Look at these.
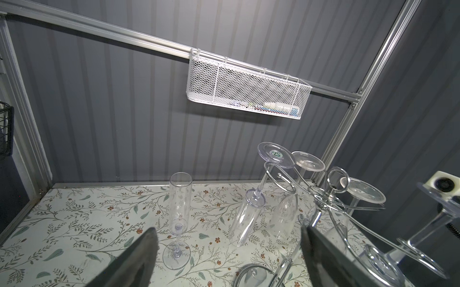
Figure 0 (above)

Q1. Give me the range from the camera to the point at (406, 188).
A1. about 598 mm

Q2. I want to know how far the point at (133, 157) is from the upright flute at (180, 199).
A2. about 378 mm

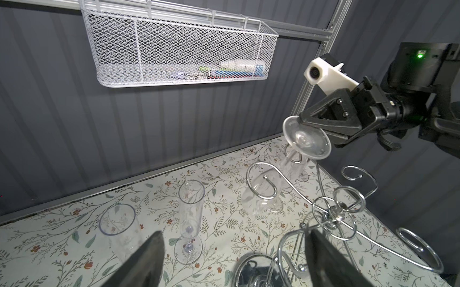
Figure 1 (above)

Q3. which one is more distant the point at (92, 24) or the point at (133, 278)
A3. the point at (92, 24)

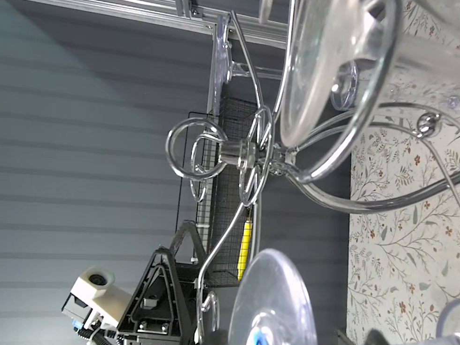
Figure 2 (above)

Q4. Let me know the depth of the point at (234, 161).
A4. about 185 mm

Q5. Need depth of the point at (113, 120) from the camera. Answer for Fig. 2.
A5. about 833 mm

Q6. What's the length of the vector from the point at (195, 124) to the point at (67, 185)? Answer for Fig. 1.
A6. about 397 mm

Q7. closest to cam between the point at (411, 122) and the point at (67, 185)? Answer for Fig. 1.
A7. the point at (411, 122)

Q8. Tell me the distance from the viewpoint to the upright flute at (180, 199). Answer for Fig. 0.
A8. about 330 mm

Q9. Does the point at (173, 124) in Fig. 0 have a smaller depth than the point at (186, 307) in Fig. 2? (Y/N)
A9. N

